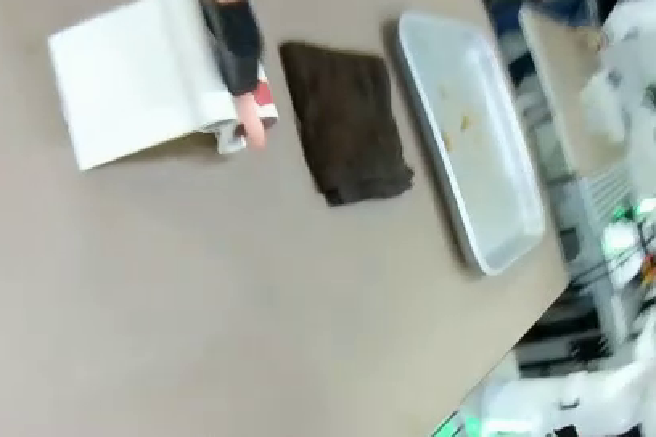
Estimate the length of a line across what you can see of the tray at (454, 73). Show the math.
True size ≈ 37.3 cm
Opposite edges: (436, 16), (515, 261)
Size in pixels = √((515 − 436)² + (261 − 16)²) = 257 px
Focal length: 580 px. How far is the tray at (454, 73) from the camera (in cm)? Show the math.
Distance = focal length × true size ÷ size in pixels = 580 × 37.3 ÷ 257 = 84.2 cm
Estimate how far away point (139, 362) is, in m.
0.376
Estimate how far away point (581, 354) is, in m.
2.031
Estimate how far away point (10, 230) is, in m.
0.324
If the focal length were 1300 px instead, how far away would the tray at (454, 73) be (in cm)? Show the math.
Distance = focal length × true size ÷ size in pixels = 1300 × 37.3 ÷ 257 = 188.7 cm
